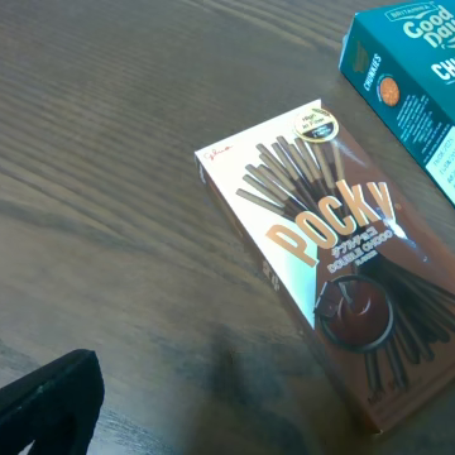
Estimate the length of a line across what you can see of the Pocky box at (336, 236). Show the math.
Real span ≈ 14.6 cm
Edges: (254, 126), (446, 385)
Span in the image = √((446 − 254)² + (385 − 126)²) = 322 px
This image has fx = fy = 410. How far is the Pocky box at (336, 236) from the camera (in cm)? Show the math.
Depth = focal length × real span ÷ span in the image = 410 × 14.6 ÷ 322 = 18.6 cm
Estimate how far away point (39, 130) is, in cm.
22.5
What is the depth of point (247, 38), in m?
0.282
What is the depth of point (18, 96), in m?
0.235
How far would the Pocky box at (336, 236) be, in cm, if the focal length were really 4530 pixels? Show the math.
Depth = focal length × real span ÷ span in the image = 4530 × 14.6 ÷ 322 = 205.4 cm
